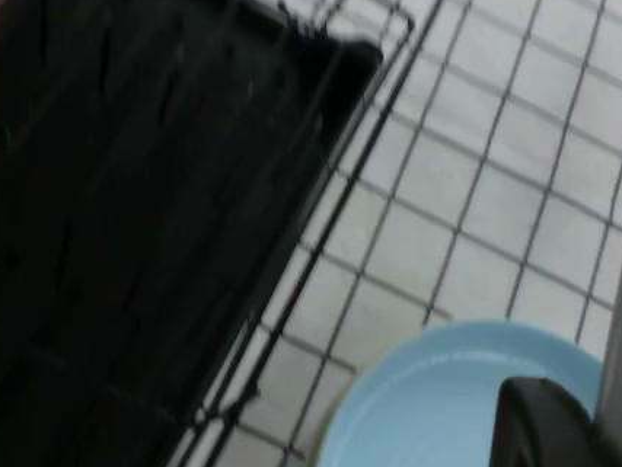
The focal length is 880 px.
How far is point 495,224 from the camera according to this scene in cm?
47.2

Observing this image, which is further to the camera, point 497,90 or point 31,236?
point 497,90

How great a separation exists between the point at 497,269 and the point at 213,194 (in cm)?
15.1

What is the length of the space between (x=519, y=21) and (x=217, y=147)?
21.1 centimetres

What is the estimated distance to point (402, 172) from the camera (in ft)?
1.535

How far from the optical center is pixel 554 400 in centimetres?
10.8

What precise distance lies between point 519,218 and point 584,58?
0.405ft

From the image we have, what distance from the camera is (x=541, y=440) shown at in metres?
0.098

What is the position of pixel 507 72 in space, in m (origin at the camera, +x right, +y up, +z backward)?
(0.112, 0.093, -0.515)

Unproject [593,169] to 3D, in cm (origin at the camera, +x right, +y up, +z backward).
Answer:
(15.6, 3.6, -50.2)

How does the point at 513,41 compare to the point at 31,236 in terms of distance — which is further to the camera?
the point at 513,41

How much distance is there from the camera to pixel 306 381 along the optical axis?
40.9 centimetres

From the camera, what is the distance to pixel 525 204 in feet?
1.579

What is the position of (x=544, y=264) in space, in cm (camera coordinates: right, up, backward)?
(12.0, -1.6, -46.9)

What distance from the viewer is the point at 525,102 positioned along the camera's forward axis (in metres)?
0.509

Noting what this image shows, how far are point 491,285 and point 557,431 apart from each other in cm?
36.2

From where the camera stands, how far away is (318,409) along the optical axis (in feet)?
1.335

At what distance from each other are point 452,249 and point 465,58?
121 millimetres

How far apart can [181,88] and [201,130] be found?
0.082 feet

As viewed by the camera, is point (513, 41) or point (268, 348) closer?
point (268, 348)

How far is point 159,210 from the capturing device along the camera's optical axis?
416mm
